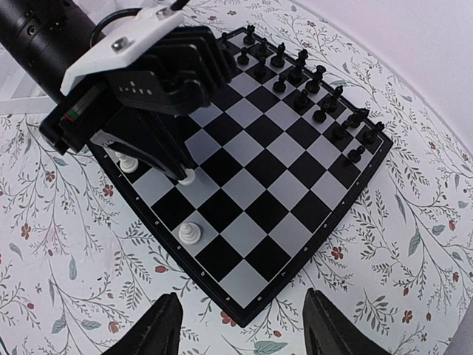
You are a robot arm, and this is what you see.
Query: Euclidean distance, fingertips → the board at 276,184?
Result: ~0.164 m
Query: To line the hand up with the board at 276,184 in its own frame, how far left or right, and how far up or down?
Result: right: 0.038 m, down: 0.026 m
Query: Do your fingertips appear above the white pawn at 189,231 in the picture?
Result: no
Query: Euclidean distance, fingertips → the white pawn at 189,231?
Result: ~0.133 m
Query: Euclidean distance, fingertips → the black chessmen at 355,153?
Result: ~0.225 m
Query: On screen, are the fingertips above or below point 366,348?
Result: above
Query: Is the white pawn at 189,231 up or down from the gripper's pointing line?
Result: down
